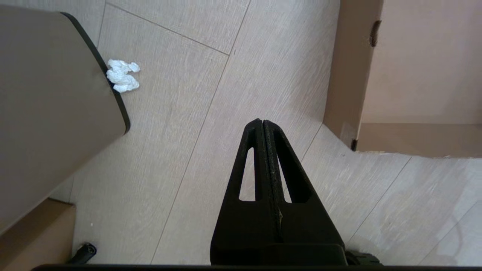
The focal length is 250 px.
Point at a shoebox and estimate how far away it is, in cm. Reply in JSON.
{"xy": [347, 75], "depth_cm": 35.4}
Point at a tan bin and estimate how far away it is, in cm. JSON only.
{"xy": [49, 109], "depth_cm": 27.9}
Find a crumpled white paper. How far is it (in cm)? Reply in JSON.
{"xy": [121, 75], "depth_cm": 39.8}
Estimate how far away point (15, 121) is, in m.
0.239
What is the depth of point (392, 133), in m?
0.404
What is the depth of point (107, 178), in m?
0.489
